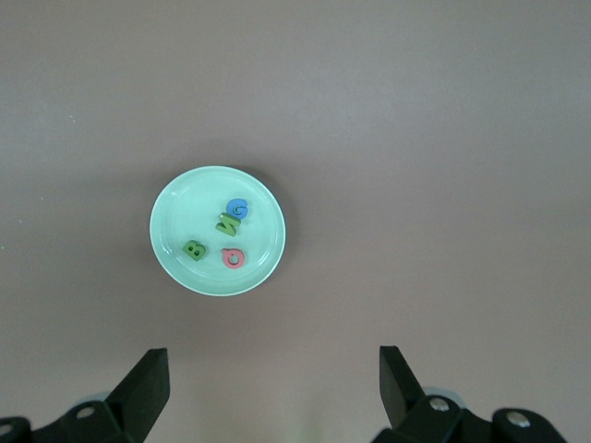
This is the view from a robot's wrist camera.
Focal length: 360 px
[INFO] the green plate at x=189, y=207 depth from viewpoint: 21.1 inches
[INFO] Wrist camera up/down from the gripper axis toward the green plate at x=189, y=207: Up
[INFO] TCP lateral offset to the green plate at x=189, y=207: 5.8 inches to the left
